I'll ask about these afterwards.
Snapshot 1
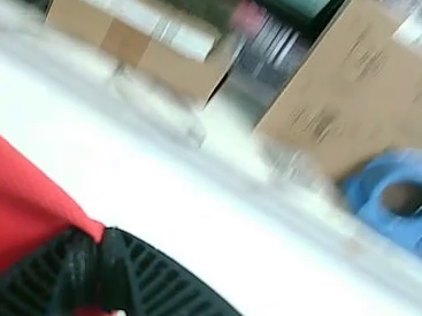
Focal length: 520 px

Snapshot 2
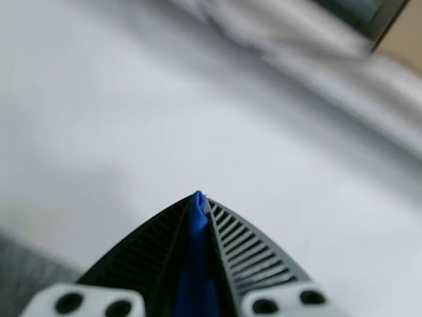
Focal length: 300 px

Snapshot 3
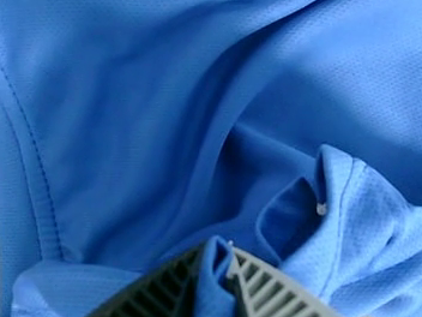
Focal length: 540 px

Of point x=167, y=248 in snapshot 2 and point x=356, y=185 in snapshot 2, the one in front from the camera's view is point x=167, y=248 in snapshot 2.
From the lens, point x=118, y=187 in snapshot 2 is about 263 mm away.
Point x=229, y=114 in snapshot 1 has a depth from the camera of 630 mm.
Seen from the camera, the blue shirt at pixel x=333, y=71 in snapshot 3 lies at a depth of 187 mm.
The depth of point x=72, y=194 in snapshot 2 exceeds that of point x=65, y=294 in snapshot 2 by 192 mm.
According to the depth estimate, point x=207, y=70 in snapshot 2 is 260 mm from the camera.
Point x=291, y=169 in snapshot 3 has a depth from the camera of 176 mm.
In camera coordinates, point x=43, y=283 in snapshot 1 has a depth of 103 mm.
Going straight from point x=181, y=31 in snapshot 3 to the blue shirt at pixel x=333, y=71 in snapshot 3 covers 54 mm.
